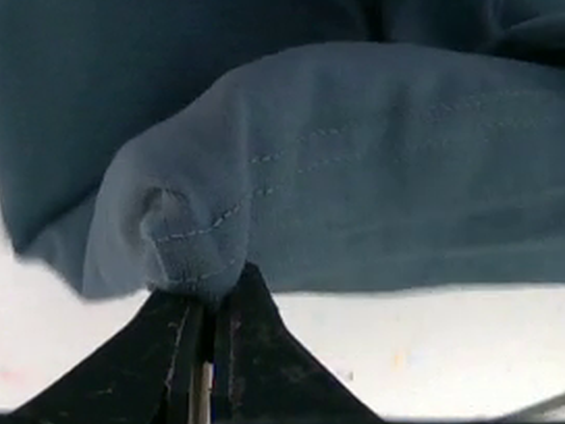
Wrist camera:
Find the distance between the spot at (7, 267) and the camera. Answer in inches.
10.2 inches
The spot at (210, 352) — depth (inches)?
4.2 inches
From the camera's point of view, which is nearer: the spot at (63, 150) or the spot at (98, 398)?
the spot at (98, 398)
How far apart are the spot at (7, 267) and the spot at (352, 13) in real space, point to point (inches)?
5.3 inches
I'd like to know which is nearer the camera: the spot at (480, 381) or the spot at (185, 88).
the spot at (185, 88)
What's the depth of the spot at (352, 13) in this frame (inches)?
9.5 inches
